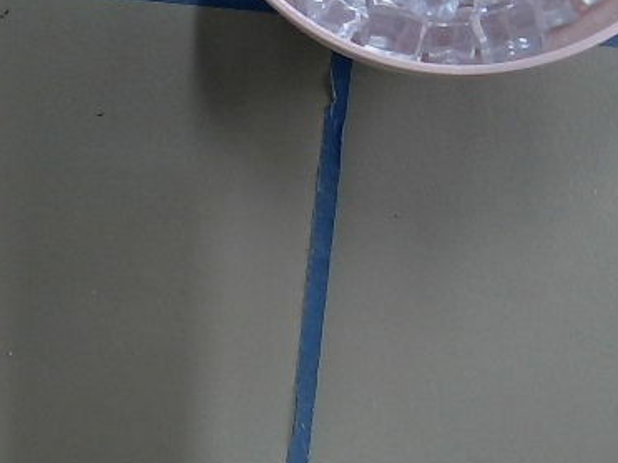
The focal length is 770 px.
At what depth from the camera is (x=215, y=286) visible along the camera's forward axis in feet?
1.190

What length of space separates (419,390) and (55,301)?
178mm

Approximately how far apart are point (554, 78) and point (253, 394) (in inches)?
8.07

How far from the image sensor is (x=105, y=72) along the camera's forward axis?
0.362m

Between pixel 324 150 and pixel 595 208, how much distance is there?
130 mm

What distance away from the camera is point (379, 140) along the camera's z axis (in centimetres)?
36.5

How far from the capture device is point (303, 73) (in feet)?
1.194

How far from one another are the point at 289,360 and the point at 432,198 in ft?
0.336

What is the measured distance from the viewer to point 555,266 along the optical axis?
366mm

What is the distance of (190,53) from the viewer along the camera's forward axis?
1.191 feet

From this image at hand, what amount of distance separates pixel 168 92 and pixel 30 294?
11.7cm

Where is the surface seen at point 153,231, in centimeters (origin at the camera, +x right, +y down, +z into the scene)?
(-7.4, 0.0, 36.2)

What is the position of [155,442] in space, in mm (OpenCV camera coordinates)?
(-73, 101, 362)

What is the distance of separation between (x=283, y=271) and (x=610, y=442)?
175 millimetres

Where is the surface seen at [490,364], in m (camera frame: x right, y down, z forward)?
(0.086, 0.063, 0.365)

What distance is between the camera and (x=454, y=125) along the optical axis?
36.5 centimetres

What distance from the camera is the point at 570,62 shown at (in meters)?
0.367

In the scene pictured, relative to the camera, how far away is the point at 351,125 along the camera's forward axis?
364 mm
